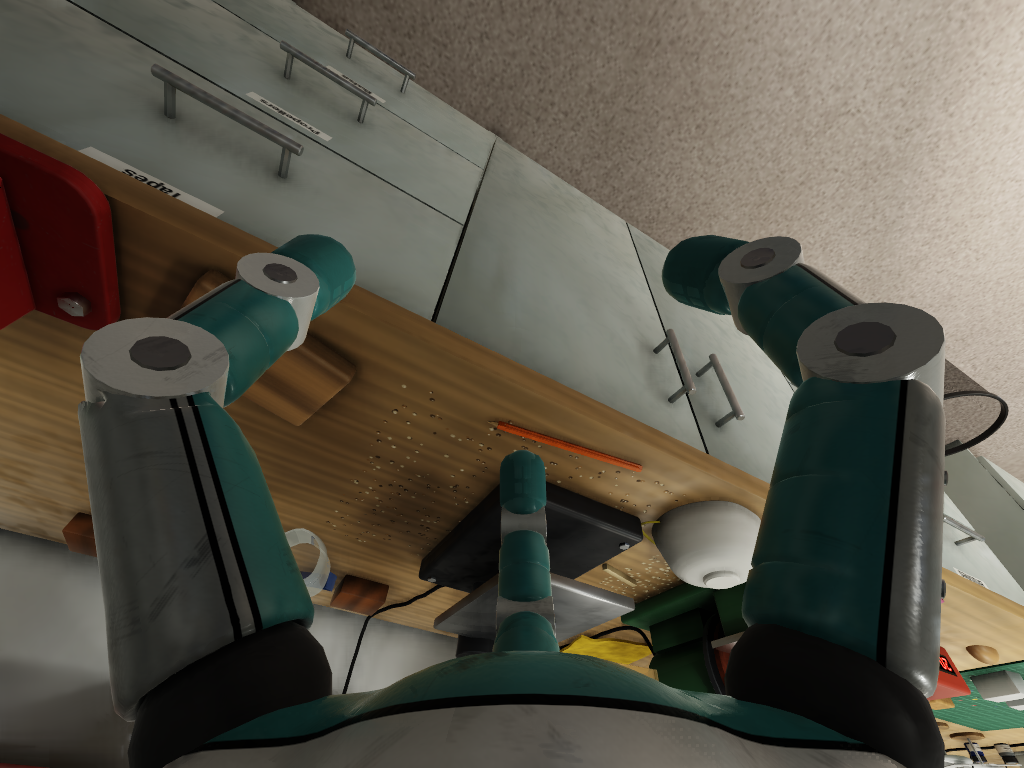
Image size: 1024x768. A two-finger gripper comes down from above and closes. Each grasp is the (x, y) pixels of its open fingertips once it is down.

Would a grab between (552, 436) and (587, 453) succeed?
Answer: No

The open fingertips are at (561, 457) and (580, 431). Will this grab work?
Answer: Yes

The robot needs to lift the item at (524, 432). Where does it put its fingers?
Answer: [[557, 457], [579, 429]]

